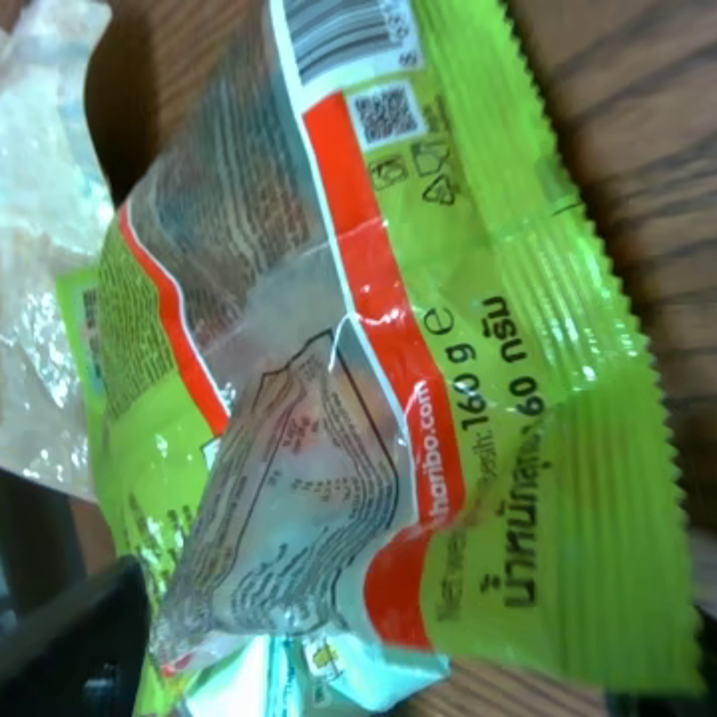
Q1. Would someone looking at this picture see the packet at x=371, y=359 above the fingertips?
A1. Yes.

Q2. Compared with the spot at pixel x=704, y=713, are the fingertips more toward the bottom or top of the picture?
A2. The fingertips are nearer the top of the picture than the spot at pixel x=704, y=713.

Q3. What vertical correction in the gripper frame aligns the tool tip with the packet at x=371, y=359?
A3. The gripper should go 28 millimeters up.

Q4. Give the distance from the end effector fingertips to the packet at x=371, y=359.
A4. 35 millimeters from the fingertips.

